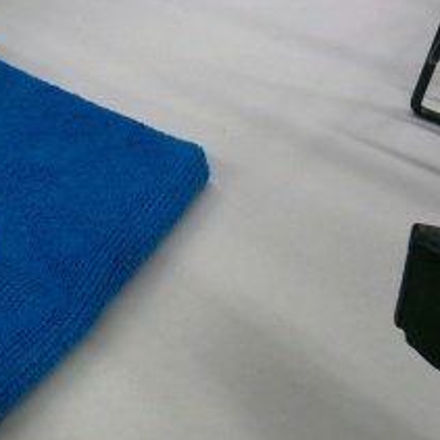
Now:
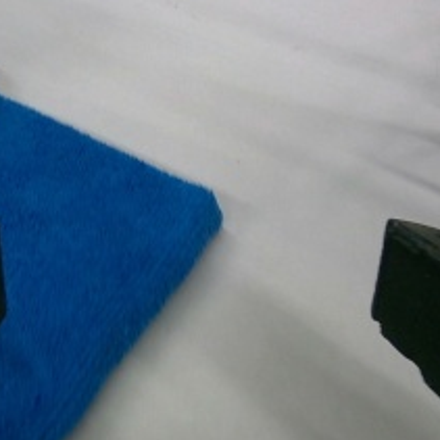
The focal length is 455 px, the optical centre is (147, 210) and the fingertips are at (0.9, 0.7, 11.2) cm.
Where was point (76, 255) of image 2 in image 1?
[83, 199]
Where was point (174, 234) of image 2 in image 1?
[169, 180]
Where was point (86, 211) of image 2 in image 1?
[92, 164]
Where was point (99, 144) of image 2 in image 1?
[102, 109]
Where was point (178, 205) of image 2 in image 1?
[173, 157]
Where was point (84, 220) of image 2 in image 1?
[90, 171]
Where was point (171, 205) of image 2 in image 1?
[167, 157]
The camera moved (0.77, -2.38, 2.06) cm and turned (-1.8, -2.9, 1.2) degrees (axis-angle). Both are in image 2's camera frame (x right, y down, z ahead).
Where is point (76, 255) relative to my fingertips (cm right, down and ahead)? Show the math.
Match in image 1: (83, 199)
Lens distortion: small
Corrected for the turn = (83, 199) rotated by (1.8, 2.9, -1.2) degrees = (106, 186)
Shift in y = 186 - 255 = -69 px
Pixels from centre = 186 - 210 = -24 px
Depth = (focal length * move down - pixels from centre * move ahead) / shift = (455 * (-2.38) - (-24) * 2.06) / (-69) = (-1082.9 - (-49.44)) / (-69) = -1033.46 / (-69) = 15.0 cm
Right of the camera = (x - centre x) * depth / focal length = (76 - 147) * 15.0 / 455 = -2.3 cm
Down from the camera = (y - centre y) * depth / focal length = (255 - 210) * 15.0 / 455 = 1.5 cm
From the fingertips = (right, down, depth) - fingertips = (-2.3, 1.5, 15.0) - (0.9, 0.7, 11.2) = (-3.2, 0.8, 3.8) cm
Between the fingers? no
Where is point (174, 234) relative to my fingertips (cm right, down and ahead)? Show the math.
Match in image 1: (169, 180)
Lens distortion: small
Corrected for the turn = (169, 180) rotated by (1.8, 2.9, -1.2) degrees = (191, 165)
Shift in y = 165 - 234 = -69 px
Pixels from centre = 165 - 210 = -45 px
Depth = (focal length * move down - pixels from centre * move ahead) / shift = (455 * (-2.38) - (-45) * 2.06) / (-69) = (-1082.9 - (-92.7)) / (-69) = -990.2 / (-69) = 14.4 cm
Right of the camera = (x - centre x) * depth / focal length = (174 - 147) * 14.4 / 455 = 0.9 cm
Down from the camera = (y - centre y) * depth / focal length = (234 - 210) * 14.4 / 455 = 0.8 cm
From the fingertips = (right, down, depth) - fingertips = (0.9, 0.8, 14.4) - (0.9, 0.7, 11.2) = (0.0, 0.1, 3.2) cm
Between the fingers? no
